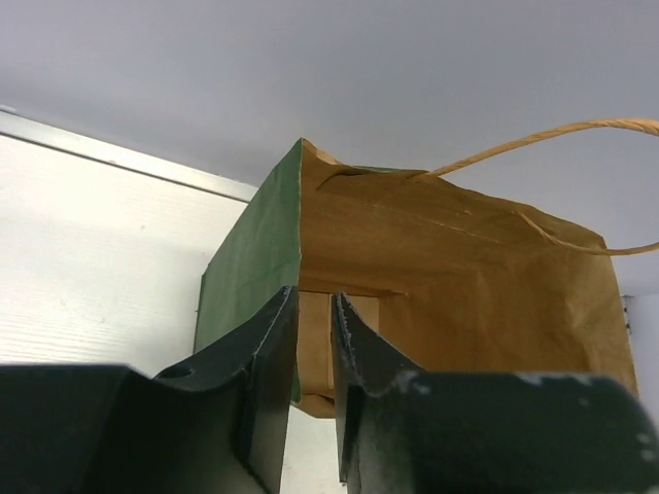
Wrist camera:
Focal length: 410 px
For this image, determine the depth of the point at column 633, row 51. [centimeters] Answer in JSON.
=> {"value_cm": 25.1}
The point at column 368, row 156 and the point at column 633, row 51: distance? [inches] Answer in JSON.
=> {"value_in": 8.5}
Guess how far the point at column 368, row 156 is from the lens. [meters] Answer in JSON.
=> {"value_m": 0.403}
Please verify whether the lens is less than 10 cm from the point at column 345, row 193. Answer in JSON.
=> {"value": false}
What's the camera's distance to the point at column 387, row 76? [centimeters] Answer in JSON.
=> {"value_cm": 29.5}
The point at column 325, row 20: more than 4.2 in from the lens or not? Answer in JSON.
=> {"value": true}
